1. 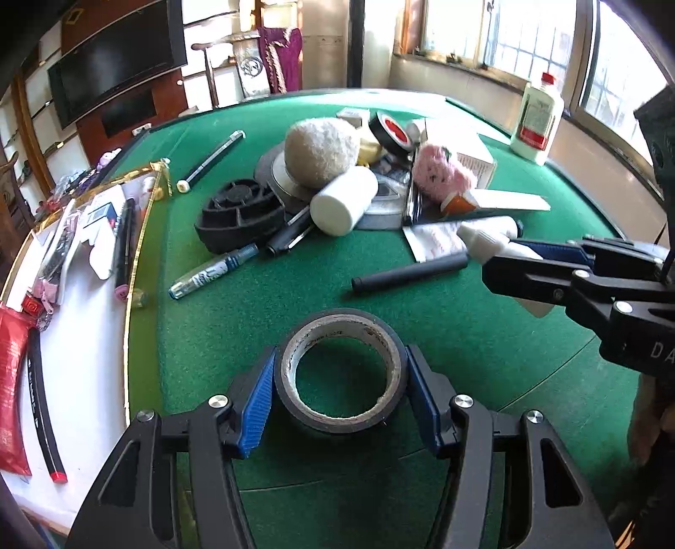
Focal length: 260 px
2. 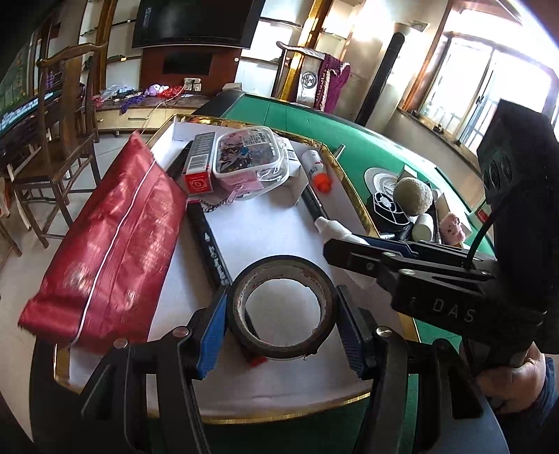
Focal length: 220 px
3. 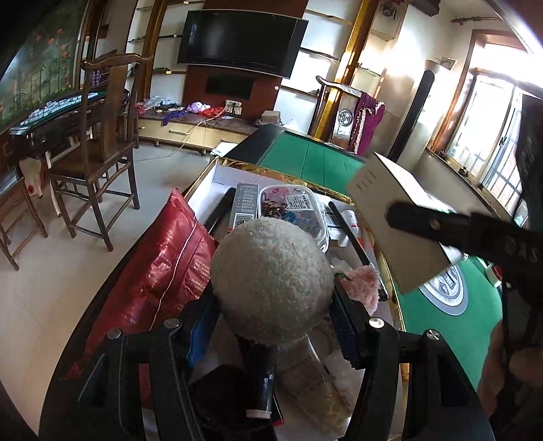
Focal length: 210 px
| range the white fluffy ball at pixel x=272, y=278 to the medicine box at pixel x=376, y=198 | 10 cm |
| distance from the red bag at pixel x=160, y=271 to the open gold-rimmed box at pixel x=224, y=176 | 19 cm |
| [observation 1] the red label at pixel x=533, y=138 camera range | 29 cm |
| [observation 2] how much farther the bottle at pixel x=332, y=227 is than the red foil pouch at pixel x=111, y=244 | 7 cm |
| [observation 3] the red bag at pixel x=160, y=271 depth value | 11 cm |
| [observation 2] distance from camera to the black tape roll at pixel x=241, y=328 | 10 cm |
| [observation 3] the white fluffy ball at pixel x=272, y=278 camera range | 9 cm |
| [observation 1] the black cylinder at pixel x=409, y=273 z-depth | 16 cm |
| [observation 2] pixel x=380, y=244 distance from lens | 14 cm |
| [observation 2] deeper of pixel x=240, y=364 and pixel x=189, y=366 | Pixel x=240, y=364 |
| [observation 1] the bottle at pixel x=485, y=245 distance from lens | 11 cm |
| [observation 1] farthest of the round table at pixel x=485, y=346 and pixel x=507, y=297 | Pixel x=507, y=297 |
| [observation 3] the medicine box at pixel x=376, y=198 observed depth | 14 cm |
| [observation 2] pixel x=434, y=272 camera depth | 9 cm |
